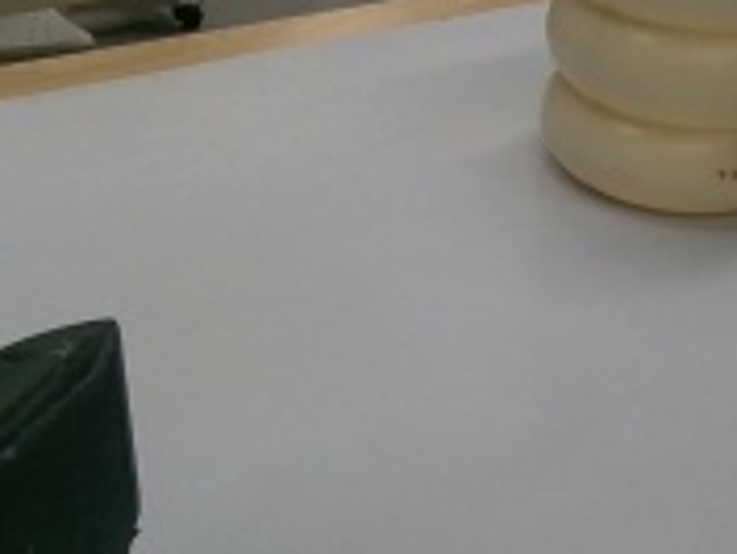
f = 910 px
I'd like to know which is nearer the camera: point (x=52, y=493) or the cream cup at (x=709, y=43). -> Point (x=52, y=493).
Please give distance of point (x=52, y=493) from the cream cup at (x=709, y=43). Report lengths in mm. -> 249mm.
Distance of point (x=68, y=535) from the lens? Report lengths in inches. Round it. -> 3in.
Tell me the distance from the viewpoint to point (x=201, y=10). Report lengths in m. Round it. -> 2.11m.
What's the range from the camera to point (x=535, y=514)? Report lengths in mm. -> 205mm.
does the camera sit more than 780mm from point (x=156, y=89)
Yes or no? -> No.
